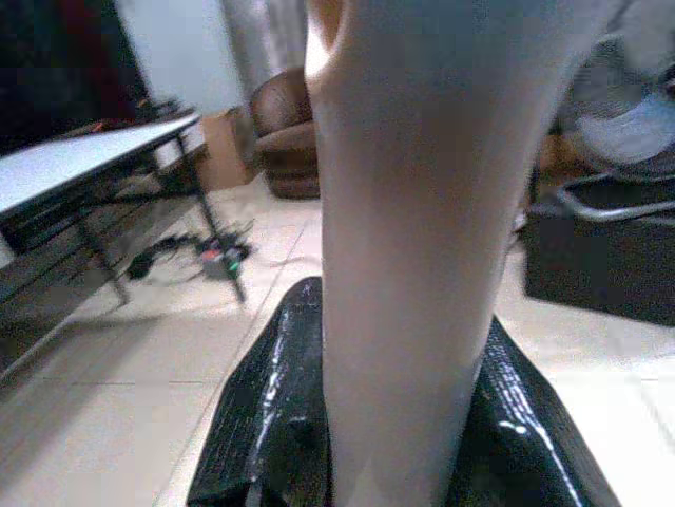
1. For this image, determine the depth of point (656, 476). Give it in millimeters. No need to be exact. Answer in a sentence.
I'd say 802 millimetres.
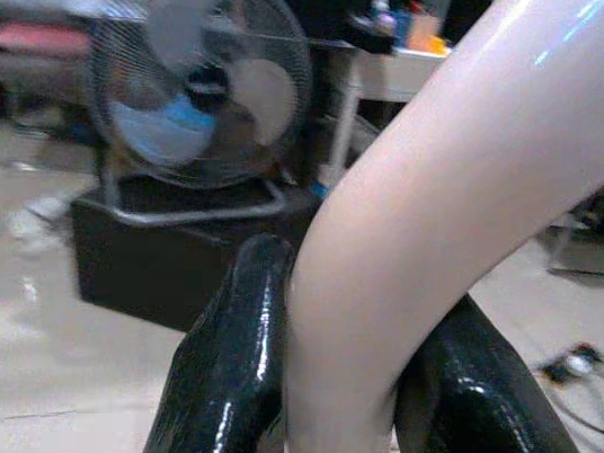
2. For this image, determine the depth of point (311, 434). Give it in millimeters. No need to be exact. Answer in a sentence.
I'd say 76 millimetres.
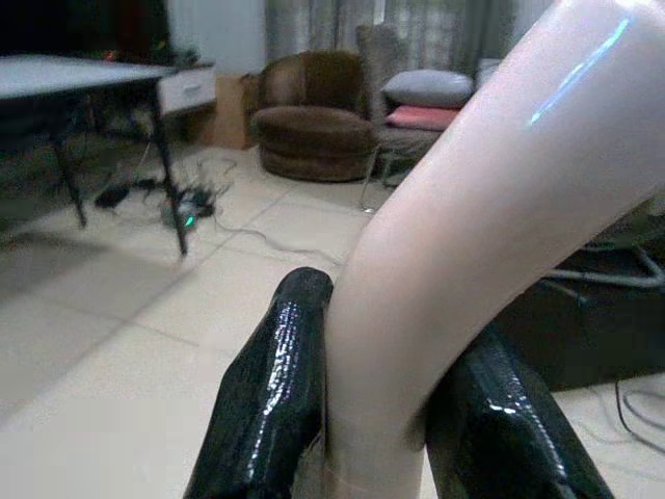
3. For this image, determine the depth of point (394, 476). Give it in millimeters. No need to be exact. Answer in a sentence.
I'd say 78 millimetres.
